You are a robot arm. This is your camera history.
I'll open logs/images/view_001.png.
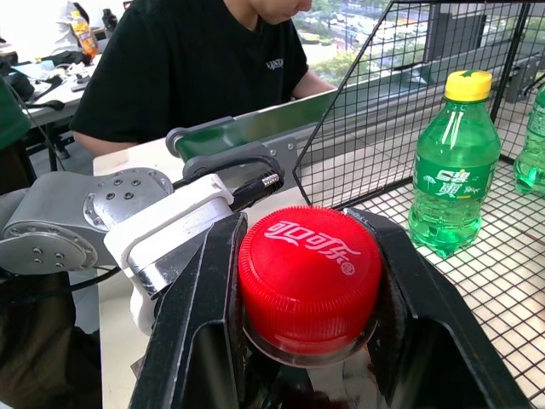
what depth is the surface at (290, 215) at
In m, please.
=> 0.079 metres.
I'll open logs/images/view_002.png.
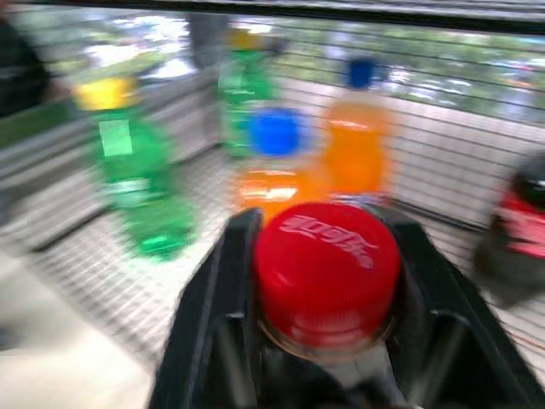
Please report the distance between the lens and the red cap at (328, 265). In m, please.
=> 0.064 metres.
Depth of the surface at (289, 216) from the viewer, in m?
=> 0.075 metres.
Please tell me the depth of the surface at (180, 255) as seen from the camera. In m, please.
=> 0.321 metres.
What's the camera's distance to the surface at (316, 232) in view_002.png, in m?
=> 0.071 metres.
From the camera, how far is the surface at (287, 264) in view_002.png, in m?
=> 0.065 metres.
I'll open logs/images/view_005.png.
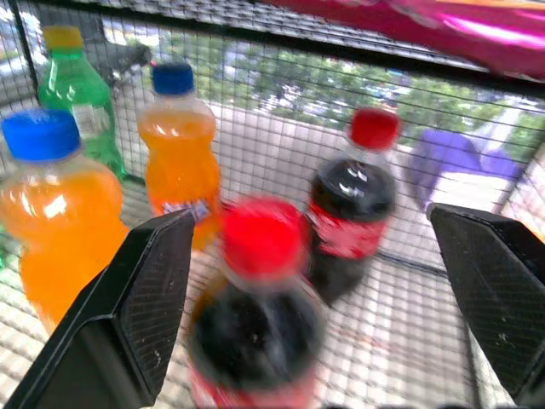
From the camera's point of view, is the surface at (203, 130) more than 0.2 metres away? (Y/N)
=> Y.
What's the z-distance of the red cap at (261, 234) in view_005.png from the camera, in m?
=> 0.111 metres.
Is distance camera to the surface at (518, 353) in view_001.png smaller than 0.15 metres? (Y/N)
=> N.
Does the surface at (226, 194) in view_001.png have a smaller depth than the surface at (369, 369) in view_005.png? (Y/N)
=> Y.
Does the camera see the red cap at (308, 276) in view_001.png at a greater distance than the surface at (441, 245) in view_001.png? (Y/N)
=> N.
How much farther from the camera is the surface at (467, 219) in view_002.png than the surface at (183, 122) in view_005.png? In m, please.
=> 0.096 metres.
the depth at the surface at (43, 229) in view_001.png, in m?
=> 0.196 metres.
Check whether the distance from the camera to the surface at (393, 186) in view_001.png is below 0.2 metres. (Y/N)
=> N.
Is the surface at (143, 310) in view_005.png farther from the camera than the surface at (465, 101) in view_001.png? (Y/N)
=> N.
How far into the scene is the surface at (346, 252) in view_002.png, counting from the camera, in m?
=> 0.066 metres.
